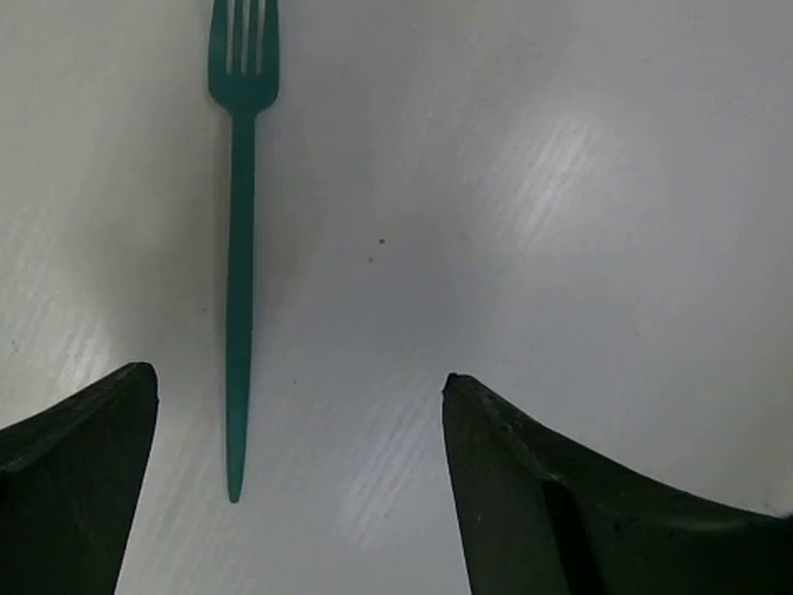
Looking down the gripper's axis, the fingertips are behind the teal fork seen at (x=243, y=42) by one hundred fifteen millimetres.
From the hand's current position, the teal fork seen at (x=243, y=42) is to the left.
